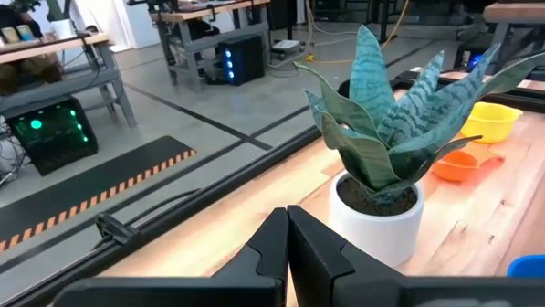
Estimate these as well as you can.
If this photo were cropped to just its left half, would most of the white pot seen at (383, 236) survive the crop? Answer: no
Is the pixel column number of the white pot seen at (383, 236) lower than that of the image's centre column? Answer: no
